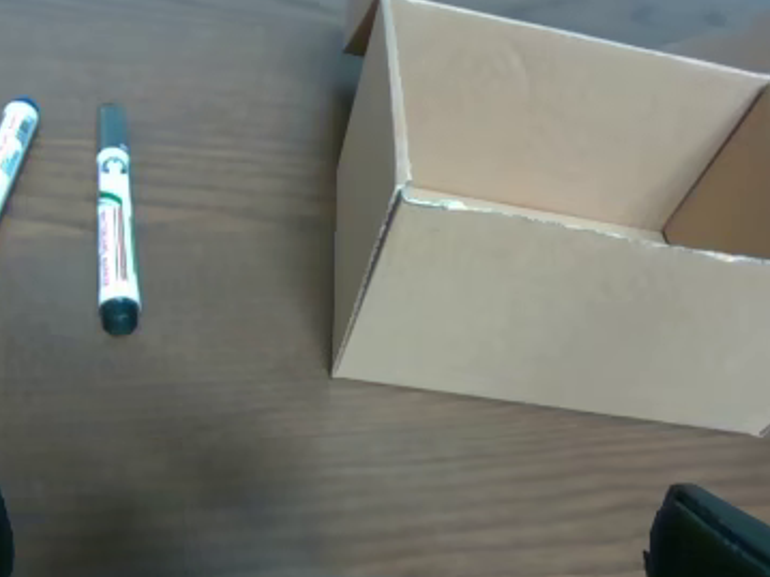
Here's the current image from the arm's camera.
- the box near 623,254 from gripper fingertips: 16.7 centimeters.
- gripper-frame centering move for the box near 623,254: Right: 9.7 centimeters, down: 2.0 centimeters.
